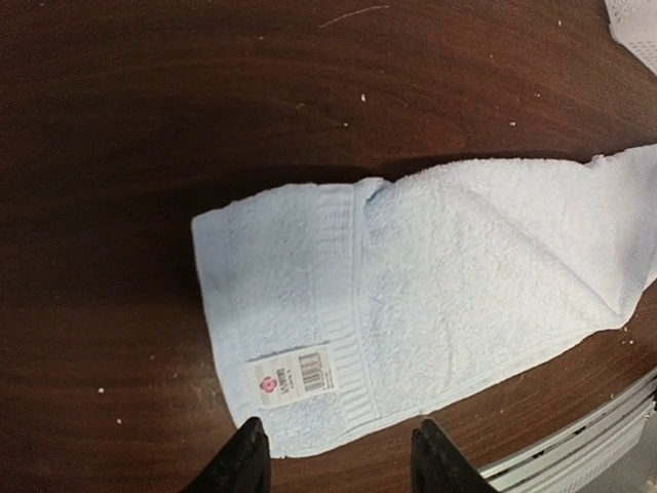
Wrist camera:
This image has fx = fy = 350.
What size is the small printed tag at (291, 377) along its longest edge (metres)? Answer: 0.047 m.
